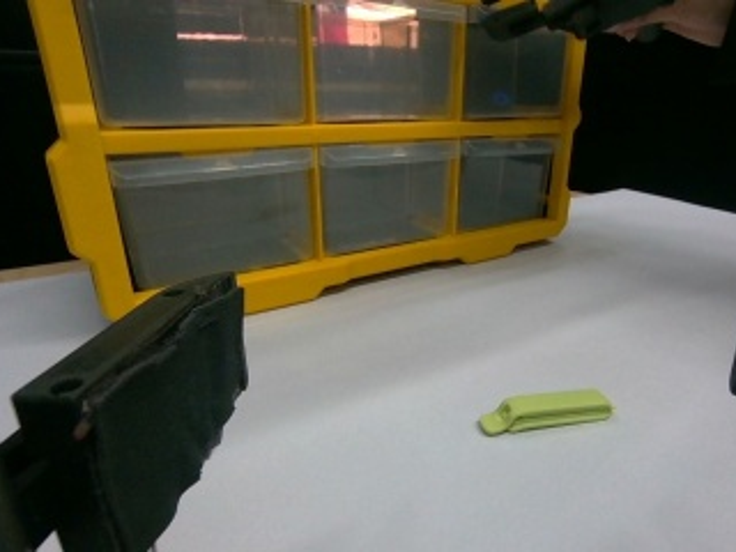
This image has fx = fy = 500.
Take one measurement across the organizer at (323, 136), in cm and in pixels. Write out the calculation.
Real size ≈ 39.0 cm
Edge pixels: (49, 159), (569, 159)
Size in the image = 569 - 49 = 520 px
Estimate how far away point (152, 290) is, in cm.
29.9
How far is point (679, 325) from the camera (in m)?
0.343
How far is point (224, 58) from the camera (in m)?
0.285
